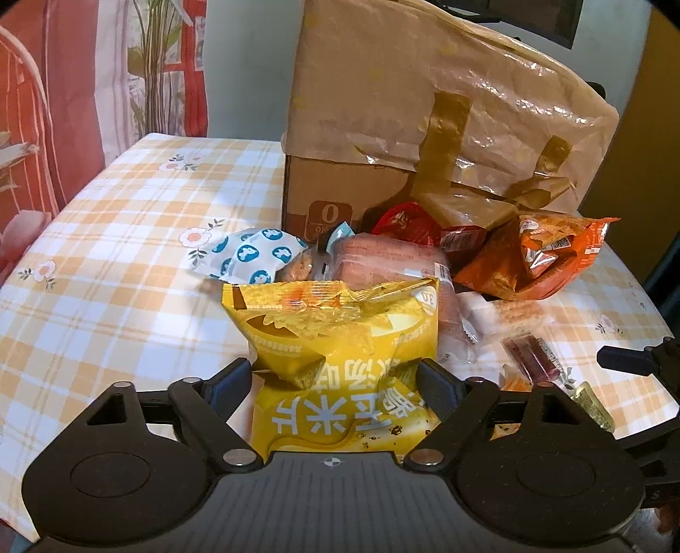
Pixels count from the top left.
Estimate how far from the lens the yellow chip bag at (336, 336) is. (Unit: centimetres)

Maybe 12.4 cm.

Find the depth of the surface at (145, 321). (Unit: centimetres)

Depth: 19.7 cm.

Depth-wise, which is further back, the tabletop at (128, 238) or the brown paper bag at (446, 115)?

The tabletop sits farther back.

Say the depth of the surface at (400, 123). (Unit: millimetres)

Roughly 193 mm from the viewpoint.

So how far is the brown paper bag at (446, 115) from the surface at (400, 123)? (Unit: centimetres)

I'd say 3.4 cm.

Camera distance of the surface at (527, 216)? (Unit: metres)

Roughly 0.205 m from the viewpoint.

